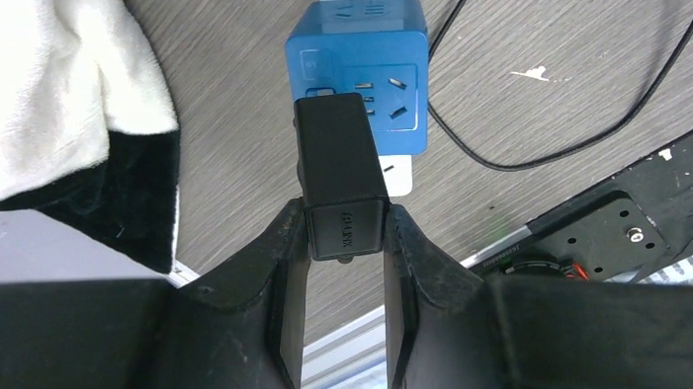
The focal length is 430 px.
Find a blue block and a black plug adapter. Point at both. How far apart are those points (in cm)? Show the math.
Blue block: at (358, 43), depth ≈ 17.1 cm
Black plug adapter: at (340, 175), depth ≈ 12.9 cm
Difference across the image ≈ 5.1 cm
Depth difference = 17.1 − 12.9 = 4.2 cm
Total distance = √(difference across the image² + depth difference²) = √(5.1² + 4.2²) = 6.6 cm
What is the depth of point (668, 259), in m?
0.324
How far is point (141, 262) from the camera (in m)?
0.359
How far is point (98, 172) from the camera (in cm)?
27.5
